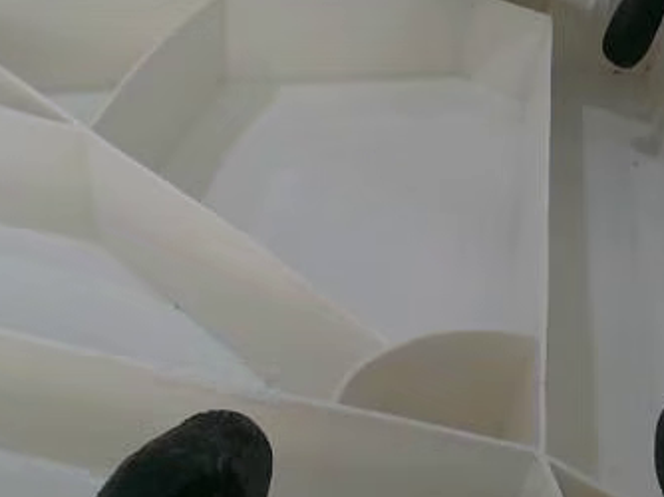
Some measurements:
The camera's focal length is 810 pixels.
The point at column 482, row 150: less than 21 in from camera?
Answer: Yes
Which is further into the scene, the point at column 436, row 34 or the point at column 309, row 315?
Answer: The point at column 436, row 34
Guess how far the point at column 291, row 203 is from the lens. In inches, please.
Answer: ~9.8 in
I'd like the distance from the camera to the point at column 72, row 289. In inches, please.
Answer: ~7.9 in
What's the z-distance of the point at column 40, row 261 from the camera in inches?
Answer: ~8.2 in
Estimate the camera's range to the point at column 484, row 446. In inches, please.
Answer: ~5.5 in
